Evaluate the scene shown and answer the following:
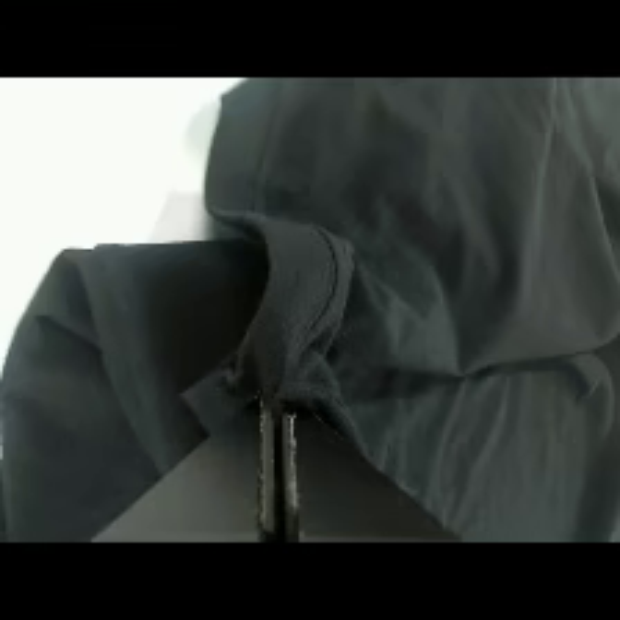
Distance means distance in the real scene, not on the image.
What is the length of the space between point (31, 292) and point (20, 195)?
1.26 inches

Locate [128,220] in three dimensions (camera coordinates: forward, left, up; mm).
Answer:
(238, 57, 36)

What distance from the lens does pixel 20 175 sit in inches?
8.35

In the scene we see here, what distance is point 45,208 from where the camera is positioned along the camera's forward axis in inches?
8.63

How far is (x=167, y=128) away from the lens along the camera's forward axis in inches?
9.41

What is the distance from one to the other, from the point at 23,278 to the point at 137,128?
0.065m

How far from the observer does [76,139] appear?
22.0cm

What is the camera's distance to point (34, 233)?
0.219 m

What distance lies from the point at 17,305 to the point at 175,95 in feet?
0.303

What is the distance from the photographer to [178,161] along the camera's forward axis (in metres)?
0.245

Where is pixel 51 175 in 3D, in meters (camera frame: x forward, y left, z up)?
(0.218, 0.078, 0.048)

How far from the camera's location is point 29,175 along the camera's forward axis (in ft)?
0.701

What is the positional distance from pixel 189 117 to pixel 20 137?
61mm

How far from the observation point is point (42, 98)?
0.211 metres

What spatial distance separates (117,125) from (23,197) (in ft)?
0.133

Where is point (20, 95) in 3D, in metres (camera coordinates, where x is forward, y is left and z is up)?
(0.207, 0.084, 0.070)

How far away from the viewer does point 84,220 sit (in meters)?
0.228
